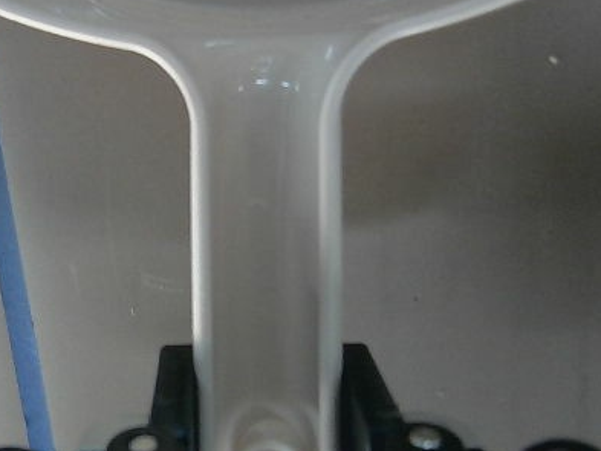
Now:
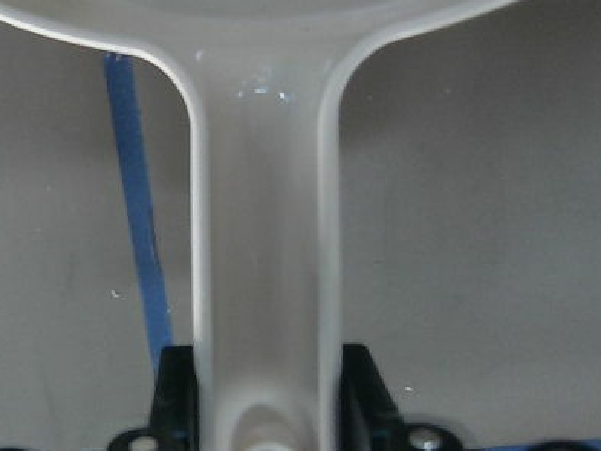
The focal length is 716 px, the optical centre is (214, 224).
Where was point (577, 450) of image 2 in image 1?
on the gripper
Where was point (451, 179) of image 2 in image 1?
out of view
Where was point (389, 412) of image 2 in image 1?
on the gripper
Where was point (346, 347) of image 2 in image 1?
on the gripper
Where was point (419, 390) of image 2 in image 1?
out of view
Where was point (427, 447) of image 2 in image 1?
on the gripper
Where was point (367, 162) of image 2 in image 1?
out of view
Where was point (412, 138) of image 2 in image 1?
out of view
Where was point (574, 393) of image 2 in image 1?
out of view
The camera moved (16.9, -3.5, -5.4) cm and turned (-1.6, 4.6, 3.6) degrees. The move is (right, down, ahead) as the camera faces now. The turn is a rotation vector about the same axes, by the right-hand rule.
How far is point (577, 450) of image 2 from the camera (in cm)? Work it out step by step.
In image 1: it moves with the camera, so can't triangulate
Depth by eye ≈ 10.5 cm
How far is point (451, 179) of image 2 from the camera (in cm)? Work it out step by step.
In image 1: out of view, so can't triangulate
Depth by eye ≈ 25.8 cm
